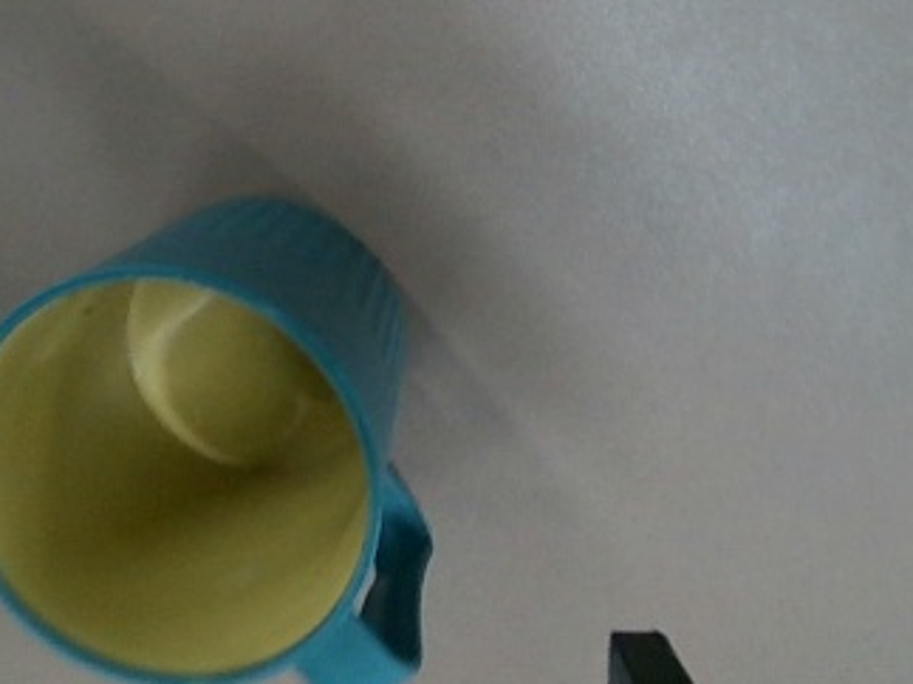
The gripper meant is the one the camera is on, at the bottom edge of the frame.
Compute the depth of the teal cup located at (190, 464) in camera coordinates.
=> 28.0cm
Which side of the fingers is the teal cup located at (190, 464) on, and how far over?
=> 3.1cm to the left
